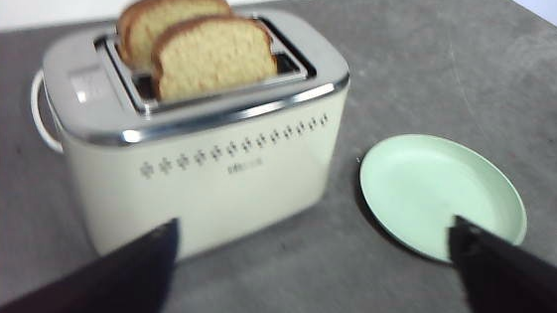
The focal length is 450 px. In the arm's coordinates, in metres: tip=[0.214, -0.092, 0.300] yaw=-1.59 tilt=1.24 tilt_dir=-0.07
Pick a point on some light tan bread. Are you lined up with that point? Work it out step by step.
Light tan bread: pixel (213, 57)
Going straight down, the gripper lands: below the image
Gap right in the image ~ -0.071 m
Gap up in the image ~ 0.236 m
Image right, in the arm's axes = (cos(yaw), sin(yaw)) = (cos(-1.59), sin(-1.59)) = (-0.019, -1.000)
Image up, in the arm's axes = (-sin(yaw), cos(yaw)) = (1.000, -0.019)
Move = gap right * image right + gap up * image up = -0.071 * (-0.019, -1.000) + 0.236 * (1.000, -0.019) = (0.237, 0.067) m
Goal = tip + move = (0.214, -0.092) + (0.237, 0.067) = (0.451, -0.025) m
Length of the move = sqrt(0.237**2 + 0.067**2) = 0.246 m
Lined up (within 0.02 m)? 0.246 >= 0.02, so no
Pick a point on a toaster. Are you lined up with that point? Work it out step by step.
Toaster: pixel (209, 160)
Going straight down, the gripper lands: below the image
Gap right in the image ~ -0.067 m
Gap up in the image ~ 0.185 m
Image right, in the arm's axes = (cos(yaw), sin(yaw)) = (cos(-1.59), sin(-1.59)) = (-0.019, -1.000)
Image up, in the arm's axes = (-sin(yaw), cos(yaw)) = (1.000, -0.019)
Move = gap right * image right + gap up * image up = -0.067 * (-0.019, -1.000) + 0.185 * (1.000, -0.019) = (0.186, 0.063) m
Goal = tip + move = (0.214, -0.092) + (0.186, 0.063) = (0.400, -0.029) m
Length of the move = sqrt(0.186**2 + 0.063**2) = 0.196 m
Lined up (within 0.02 m)? 0.196 >= 0.02, so no
